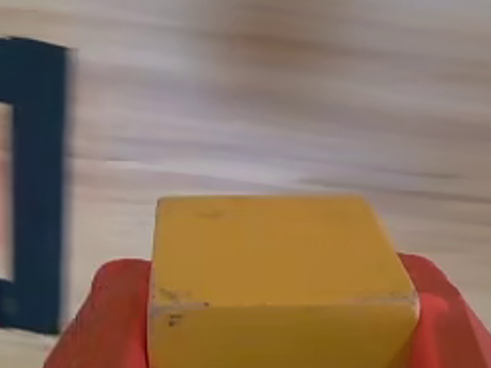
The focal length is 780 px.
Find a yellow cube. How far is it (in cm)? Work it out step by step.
Position in the image: (285, 311)
Opposite edges: (149, 337), (410, 334)
Span in pixels = √((410 − 149)² + (337 − 334)²) = 261 px
True span ≈ 3.9 cm
Depth = focal length × true span ÷ span in pixels = 780 × 3.9 ÷ 261 = 11.7 cm
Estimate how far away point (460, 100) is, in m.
0.237
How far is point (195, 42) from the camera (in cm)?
23.3
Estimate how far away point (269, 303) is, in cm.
11.6
